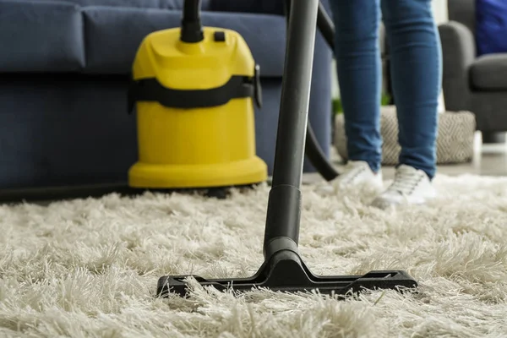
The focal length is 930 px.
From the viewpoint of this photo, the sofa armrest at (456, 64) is 3.57 meters away.
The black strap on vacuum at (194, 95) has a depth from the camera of 2.16 meters.
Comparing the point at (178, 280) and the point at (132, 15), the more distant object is the point at (132, 15).
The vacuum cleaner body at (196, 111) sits 2.18 meters from the camera.
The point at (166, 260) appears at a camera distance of 1.45 meters.
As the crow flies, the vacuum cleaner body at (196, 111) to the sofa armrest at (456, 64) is 1.69 meters.
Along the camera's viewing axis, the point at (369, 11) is 2.10 meters out.
